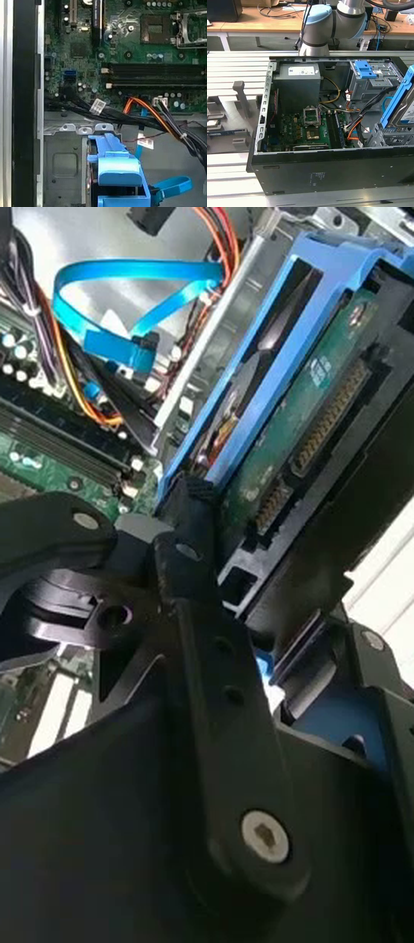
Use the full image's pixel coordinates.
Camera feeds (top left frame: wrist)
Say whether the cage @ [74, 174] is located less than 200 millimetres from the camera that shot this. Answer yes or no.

no

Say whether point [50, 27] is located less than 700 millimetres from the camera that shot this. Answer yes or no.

yes

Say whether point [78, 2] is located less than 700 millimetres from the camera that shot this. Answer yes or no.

yes

